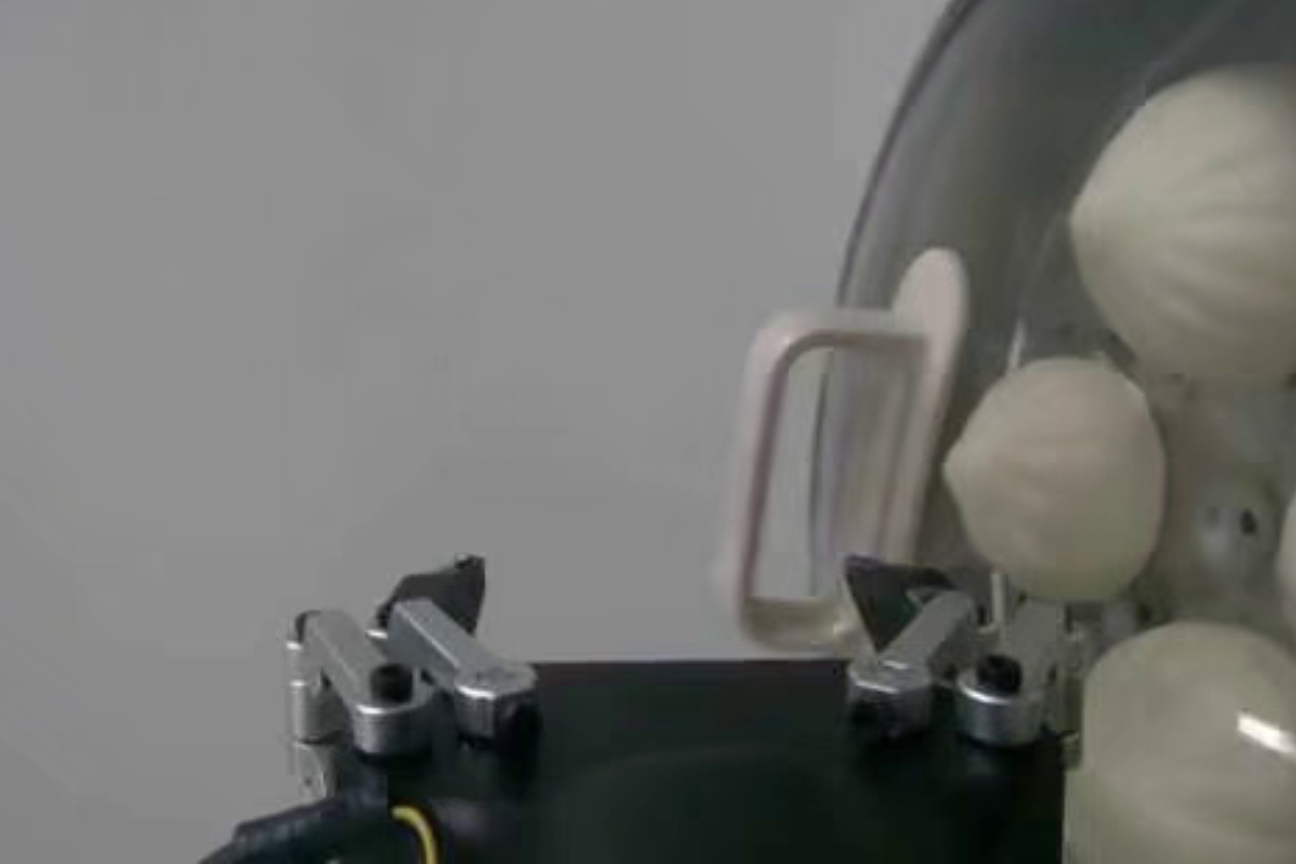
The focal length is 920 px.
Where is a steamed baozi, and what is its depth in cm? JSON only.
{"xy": [1252, 168], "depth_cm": 20.2}
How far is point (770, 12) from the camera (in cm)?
51.3
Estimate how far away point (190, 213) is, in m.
0.52
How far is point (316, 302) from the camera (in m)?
0.53
